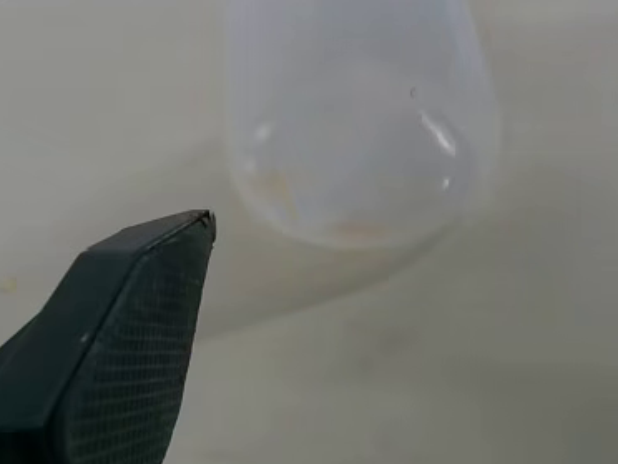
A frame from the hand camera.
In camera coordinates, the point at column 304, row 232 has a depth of 7.3 in.
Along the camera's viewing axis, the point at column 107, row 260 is 3.0 in out.
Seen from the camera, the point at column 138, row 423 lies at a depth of 2.9 in.
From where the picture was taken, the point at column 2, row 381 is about 2.5 in away.
